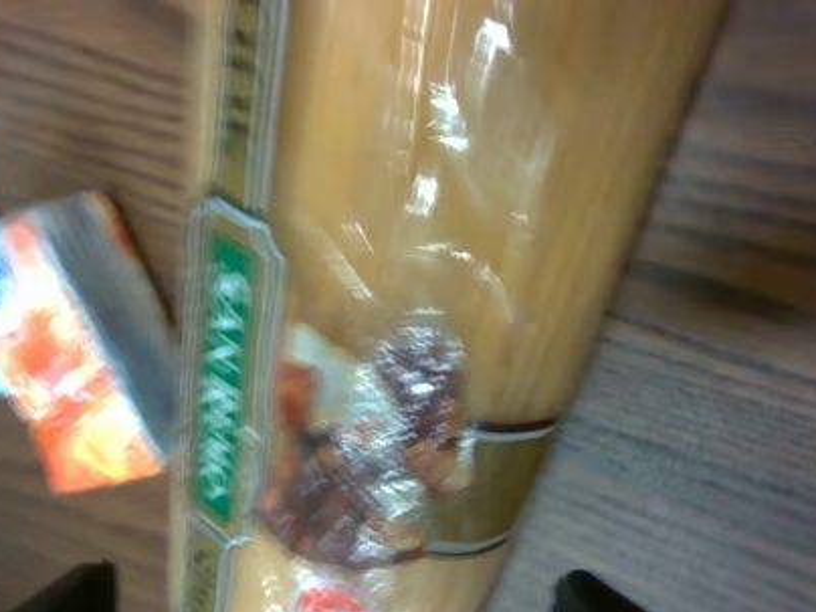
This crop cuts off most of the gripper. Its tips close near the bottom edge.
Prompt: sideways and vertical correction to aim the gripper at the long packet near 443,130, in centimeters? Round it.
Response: right 2 cm; up 6 cm

